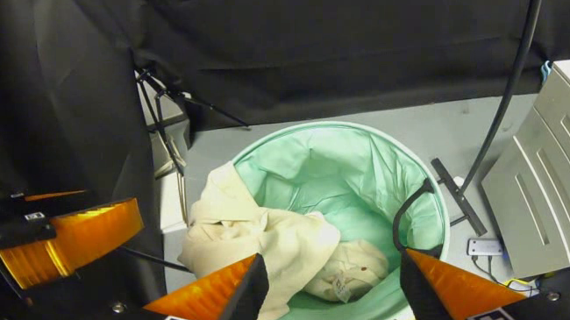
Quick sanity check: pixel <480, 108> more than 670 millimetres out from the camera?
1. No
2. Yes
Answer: 2
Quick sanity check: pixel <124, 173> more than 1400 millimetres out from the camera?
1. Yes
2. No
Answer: 2
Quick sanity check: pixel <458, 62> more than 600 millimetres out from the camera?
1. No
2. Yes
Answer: 2
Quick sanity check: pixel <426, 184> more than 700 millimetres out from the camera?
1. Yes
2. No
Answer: 2
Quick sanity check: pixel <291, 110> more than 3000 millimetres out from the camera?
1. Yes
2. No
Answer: 2
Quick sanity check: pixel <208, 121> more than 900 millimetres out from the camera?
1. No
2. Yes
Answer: 2
